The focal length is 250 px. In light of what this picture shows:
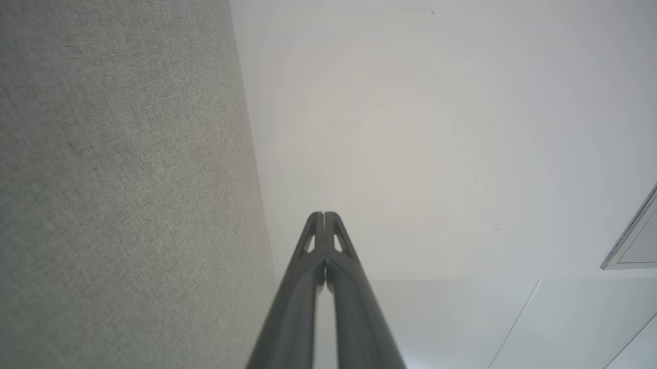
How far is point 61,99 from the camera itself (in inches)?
4.74

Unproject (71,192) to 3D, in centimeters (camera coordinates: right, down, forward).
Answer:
(-13.5, 1.0, 12.5)

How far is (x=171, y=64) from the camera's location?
0.669ft

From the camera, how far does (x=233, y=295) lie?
12.19 inches

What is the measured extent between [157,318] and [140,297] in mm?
28

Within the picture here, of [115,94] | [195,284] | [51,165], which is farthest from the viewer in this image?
[195,284]

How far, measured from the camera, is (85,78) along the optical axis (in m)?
0.133

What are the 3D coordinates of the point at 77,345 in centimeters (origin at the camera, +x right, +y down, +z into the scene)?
(-13.6, 9.4, 12.5)

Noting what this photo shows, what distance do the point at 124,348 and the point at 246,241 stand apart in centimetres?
20.8

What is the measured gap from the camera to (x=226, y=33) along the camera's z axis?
0.324m

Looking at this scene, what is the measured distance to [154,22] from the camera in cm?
18.5

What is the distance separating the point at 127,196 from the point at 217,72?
18.4 cm

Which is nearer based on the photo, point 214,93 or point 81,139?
point 81,139

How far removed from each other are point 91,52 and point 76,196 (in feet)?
0.270

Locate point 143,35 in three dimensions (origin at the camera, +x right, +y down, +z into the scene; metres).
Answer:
(-0.133, -0.100, 0.174)

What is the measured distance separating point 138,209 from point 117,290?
52 mm

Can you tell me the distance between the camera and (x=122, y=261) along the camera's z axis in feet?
0.504

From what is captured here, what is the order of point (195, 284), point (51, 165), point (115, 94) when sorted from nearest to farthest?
point (51, 165), point (115, 94), point (195, 284)

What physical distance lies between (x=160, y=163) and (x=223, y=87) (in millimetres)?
148

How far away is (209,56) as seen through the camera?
268 millimetres

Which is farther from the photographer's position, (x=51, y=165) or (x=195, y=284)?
(x=195, y=284)

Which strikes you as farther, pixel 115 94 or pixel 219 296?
pixel 219 296

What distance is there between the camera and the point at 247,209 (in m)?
0.367
